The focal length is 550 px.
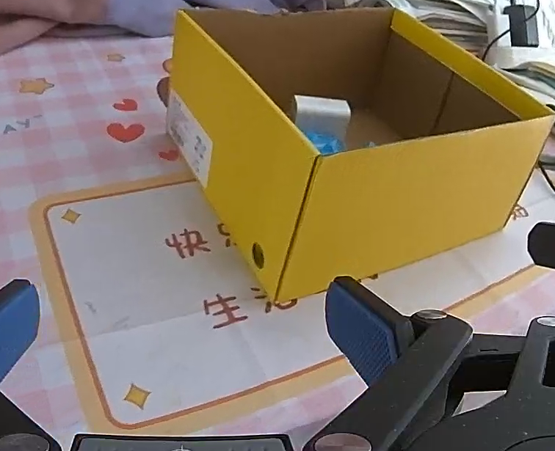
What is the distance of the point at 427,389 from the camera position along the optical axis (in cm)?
7.9

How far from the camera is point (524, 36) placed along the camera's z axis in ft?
2.389

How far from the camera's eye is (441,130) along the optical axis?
0.503 m

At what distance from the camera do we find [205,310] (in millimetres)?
339

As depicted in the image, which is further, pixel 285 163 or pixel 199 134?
pixel 199 134

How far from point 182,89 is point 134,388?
244 mm

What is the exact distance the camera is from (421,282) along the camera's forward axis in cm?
39.5

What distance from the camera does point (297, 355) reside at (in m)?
0.328

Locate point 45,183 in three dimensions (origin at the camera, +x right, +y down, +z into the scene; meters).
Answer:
(-0.178, -0.030, 0.395)

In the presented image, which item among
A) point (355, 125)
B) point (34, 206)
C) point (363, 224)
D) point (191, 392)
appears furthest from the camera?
point (355, 125)

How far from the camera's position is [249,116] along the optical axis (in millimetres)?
335

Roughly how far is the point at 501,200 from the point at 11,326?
39.4cm

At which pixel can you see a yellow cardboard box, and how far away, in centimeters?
(396,192), 33.2 centimeters

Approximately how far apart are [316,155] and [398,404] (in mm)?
212

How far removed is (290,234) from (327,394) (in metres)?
0.096

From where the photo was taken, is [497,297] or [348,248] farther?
[497,297]

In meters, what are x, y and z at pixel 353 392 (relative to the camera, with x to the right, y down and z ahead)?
(0.047, 0.099, 0.315)

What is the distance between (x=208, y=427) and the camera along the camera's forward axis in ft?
0.916
